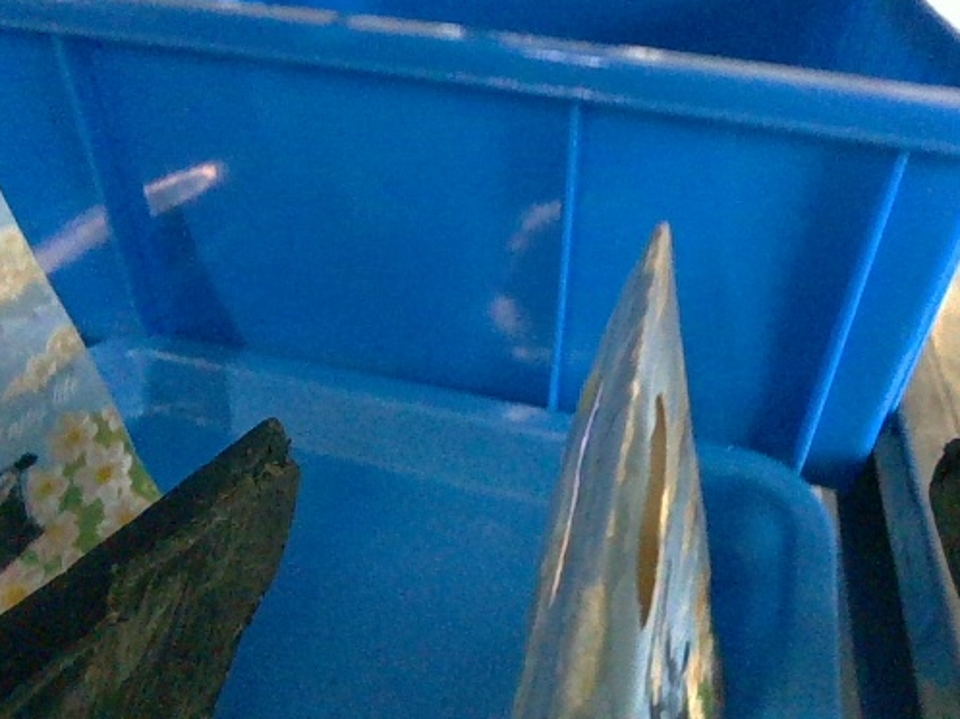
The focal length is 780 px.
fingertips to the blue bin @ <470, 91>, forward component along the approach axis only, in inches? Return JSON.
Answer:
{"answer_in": 6.4}
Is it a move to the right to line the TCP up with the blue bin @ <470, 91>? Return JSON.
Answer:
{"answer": false}
